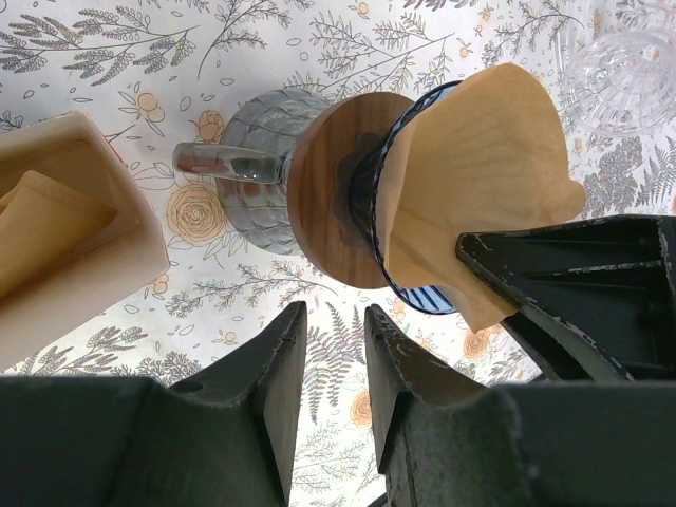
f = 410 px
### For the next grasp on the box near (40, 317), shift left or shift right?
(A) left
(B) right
A

